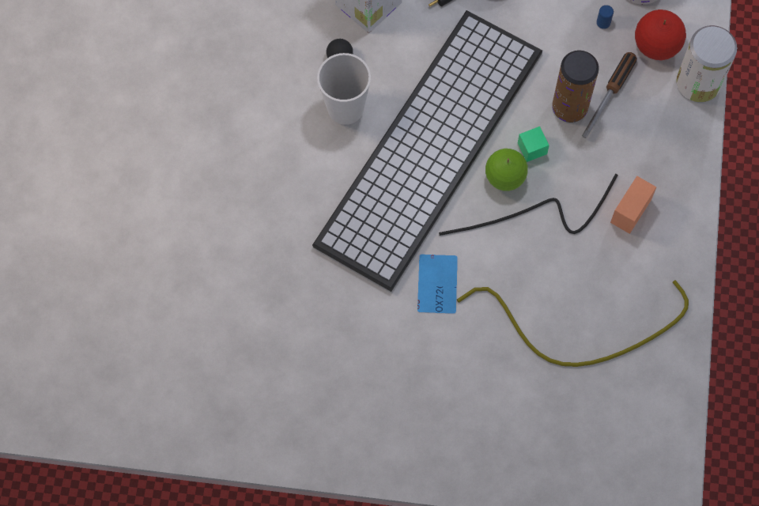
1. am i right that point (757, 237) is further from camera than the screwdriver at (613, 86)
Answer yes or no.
yes
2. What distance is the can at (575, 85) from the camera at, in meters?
2.25 metres
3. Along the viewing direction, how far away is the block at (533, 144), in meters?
2.32 metres
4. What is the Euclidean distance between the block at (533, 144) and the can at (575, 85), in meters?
0.12 metres
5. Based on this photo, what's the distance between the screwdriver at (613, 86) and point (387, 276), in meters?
0.44 metres
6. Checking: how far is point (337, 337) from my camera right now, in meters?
2.26 metres
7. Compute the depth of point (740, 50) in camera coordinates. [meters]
3.43 metres
